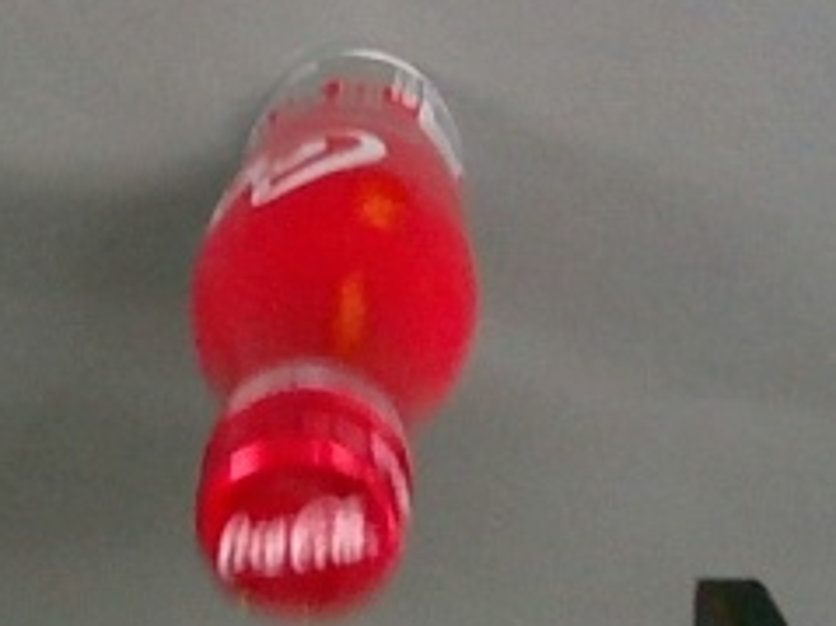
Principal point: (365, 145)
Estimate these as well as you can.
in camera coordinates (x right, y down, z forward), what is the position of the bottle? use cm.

(-0.4, 2.3, 20.8)

